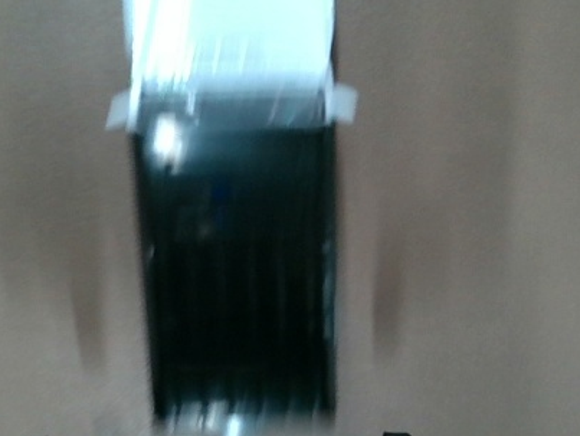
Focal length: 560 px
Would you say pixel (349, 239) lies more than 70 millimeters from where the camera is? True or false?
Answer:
true
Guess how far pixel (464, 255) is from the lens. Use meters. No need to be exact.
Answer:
0.17 meters
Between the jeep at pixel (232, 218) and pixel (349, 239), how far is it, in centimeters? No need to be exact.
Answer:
4 centimeters
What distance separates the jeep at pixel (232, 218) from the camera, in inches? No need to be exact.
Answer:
6 inches
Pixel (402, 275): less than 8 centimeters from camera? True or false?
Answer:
false
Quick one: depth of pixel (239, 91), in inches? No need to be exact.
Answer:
6 inches
